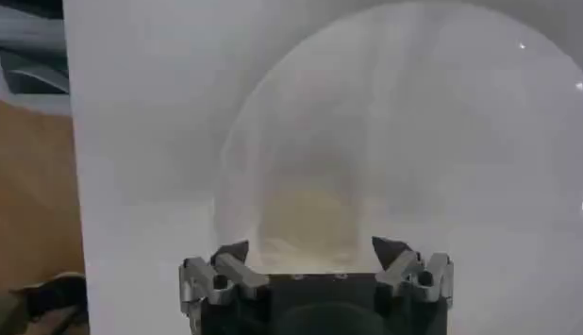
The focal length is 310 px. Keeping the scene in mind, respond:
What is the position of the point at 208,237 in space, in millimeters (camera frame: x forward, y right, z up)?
(258, -69, -58)

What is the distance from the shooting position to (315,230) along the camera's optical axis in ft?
0.82

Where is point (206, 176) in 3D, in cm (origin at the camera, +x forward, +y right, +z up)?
(25.2, -7.0, -0.8)

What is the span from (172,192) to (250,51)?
0.424 feet

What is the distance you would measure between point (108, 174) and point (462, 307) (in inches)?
12.60

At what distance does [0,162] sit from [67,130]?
0.24 m

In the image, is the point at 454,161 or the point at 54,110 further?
the point at 54,110

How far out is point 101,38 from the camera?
0.793ft

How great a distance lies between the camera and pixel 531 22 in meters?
0.23

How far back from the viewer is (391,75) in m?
0.22

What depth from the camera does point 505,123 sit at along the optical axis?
0.23 meters

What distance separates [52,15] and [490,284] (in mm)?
910

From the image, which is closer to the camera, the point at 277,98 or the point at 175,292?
the point at 277,98

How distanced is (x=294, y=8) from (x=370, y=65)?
0.242 feet

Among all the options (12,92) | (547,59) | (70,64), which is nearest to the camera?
(547,59)

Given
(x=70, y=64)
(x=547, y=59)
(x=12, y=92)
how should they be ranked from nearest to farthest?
(x=547, y=59) → (x=70, y=64) → (x=12, y=92)

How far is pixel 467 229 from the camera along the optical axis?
249mm

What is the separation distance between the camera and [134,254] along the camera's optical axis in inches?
10.31

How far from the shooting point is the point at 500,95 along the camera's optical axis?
0.23 meters

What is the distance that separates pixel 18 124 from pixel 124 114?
996 millimetres

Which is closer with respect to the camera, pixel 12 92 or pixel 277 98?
pixel 277 98

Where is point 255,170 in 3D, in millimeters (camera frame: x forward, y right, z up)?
(239, -28, -2)

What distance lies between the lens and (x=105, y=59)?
244 mm
